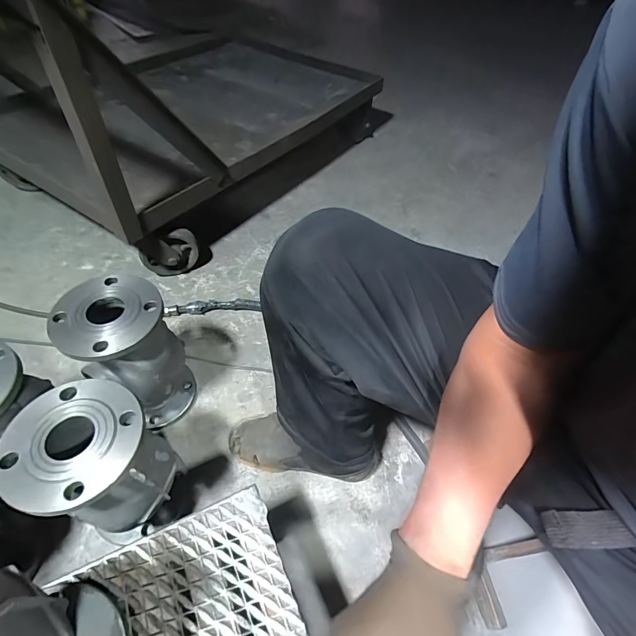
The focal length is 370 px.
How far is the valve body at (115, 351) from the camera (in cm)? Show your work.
Endpoints: (71, 289), (192, 405)
Physical size ~ 29.3 cm
Apparent size = sqrt((192 - 71)**2 + (405 - 289)**2) = 168 px
Distance from the camera = focal length * physical size / apparent size = 370 * 29.3 / 168 = 64.5 cm
